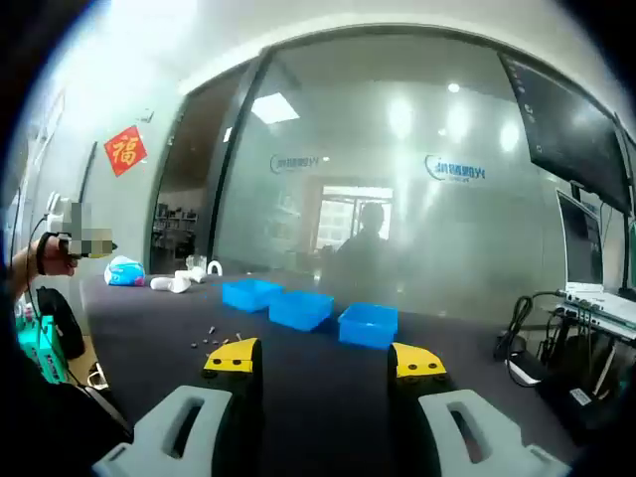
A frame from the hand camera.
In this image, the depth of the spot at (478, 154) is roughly 59.4 centimetres.
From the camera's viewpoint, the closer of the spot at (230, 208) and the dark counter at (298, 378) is the dark counter at (298, 378).
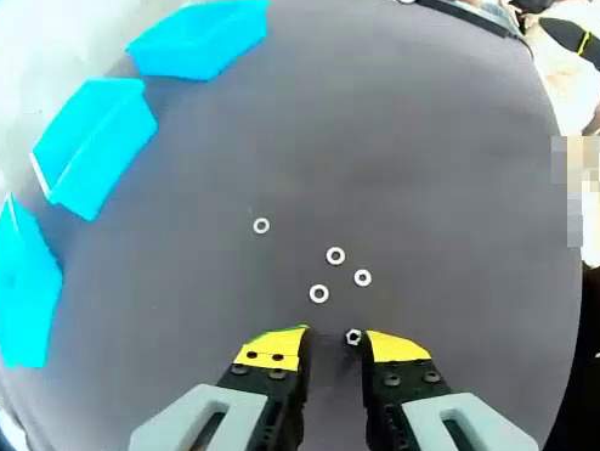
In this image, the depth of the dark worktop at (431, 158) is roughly 16.6 centimetres.
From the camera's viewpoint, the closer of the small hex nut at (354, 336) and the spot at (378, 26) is the small hex nut at (354, 336).
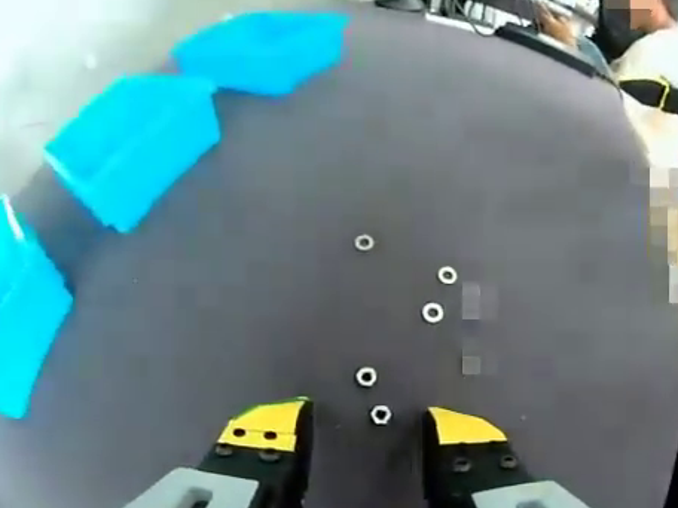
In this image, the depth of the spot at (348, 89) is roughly 26.6 centimetres.
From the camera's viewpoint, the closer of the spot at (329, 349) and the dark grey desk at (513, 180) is the spot at (329, 349).
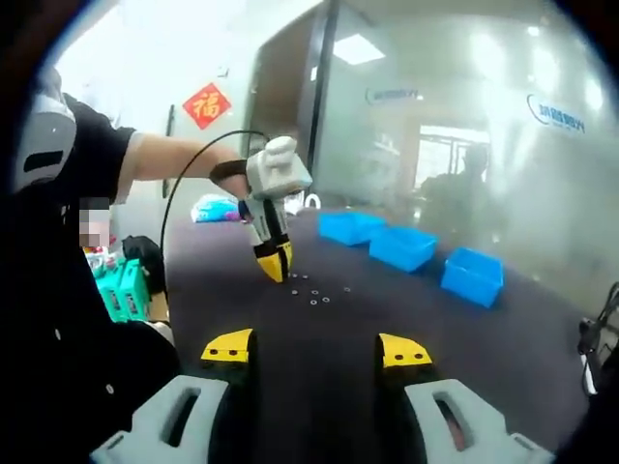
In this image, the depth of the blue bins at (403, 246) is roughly 37.8 centimetres.
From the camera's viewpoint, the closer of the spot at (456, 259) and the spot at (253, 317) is the spot at (253, 317).
